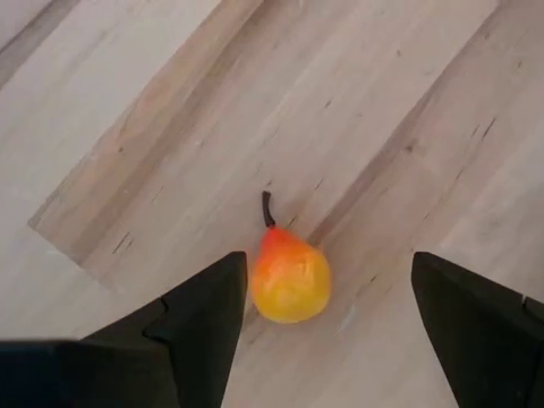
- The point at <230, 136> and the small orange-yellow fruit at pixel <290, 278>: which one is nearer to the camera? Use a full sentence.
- In the depth comparison of the point at <230, 136> and the small orange-yellow fruit at pixel <290, 278>, the closer one is the small orange-yellow fruit at pixel <290, 278>.
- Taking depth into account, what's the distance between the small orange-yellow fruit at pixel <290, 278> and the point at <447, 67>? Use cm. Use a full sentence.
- The estimated distance from the point at <447, 67> to the small orange-yellow fruit at pixel <290, 278> is 11 centimeters.
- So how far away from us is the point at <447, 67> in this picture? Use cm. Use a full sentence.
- The distance from the camera to the point at <447, 67> is 15 centimeters.
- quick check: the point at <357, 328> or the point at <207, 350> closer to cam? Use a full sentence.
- Depth-wise, of the point at <357, 328> and the point at <207, 350>, the nearer is the point at <207, 350>.
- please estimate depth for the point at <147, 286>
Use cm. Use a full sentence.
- The camera sees the point at <147, 286> at a depth of 16 centimeters.
